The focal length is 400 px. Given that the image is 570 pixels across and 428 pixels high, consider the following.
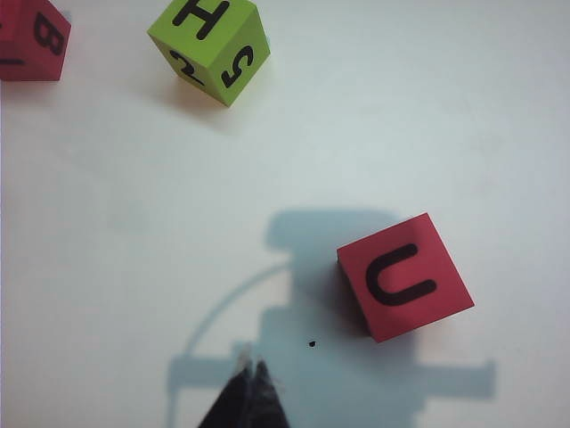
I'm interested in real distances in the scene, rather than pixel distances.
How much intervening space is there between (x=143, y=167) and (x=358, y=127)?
15.3 cm

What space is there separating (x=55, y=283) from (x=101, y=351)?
0.190ft

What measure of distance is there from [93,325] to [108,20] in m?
0.233

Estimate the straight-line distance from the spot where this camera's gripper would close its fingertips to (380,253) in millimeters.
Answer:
123

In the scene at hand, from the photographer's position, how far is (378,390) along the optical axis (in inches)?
9.25

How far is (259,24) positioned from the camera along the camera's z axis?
0.860ft

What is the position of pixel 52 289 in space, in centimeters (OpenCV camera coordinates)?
(-16.1, 5.2, 27.5)

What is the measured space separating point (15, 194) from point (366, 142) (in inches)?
10.01

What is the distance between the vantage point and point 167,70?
30.4 centimetres

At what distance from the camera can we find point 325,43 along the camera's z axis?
0.293 meters

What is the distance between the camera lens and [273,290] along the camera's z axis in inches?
10.06

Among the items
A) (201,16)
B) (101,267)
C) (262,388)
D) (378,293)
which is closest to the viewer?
(262,388)

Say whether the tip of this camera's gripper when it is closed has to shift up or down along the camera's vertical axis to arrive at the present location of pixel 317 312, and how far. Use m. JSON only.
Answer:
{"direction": "down", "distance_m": 0.024}

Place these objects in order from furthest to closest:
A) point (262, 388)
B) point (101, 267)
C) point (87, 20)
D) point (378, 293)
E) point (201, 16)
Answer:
point (87, 20)
point (101, 267)
point (201, 16)
point (378, 293)
point (262, 388)

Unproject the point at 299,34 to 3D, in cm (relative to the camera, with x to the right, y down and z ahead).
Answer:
(0.7, -13.0, 29.7)

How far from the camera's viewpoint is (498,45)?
27.5 centimetres

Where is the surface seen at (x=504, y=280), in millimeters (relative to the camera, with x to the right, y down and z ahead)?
(127, 40, 240)

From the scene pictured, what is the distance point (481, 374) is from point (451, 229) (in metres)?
0.084

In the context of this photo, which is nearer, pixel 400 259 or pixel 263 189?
pixel 400 259

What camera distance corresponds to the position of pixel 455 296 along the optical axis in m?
0.195

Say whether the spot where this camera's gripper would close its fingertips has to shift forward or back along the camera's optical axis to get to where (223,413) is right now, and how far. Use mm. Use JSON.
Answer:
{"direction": "back", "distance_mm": 18}

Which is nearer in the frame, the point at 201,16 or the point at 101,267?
the point at 201,16

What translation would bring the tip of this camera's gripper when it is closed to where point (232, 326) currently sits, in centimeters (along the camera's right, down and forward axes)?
(-2.7, 3.4, 15.8)

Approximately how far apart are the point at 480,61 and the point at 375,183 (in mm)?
110

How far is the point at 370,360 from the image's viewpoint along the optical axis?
23.9cm

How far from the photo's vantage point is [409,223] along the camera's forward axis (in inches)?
8.11

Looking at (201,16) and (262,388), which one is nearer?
(262,388)
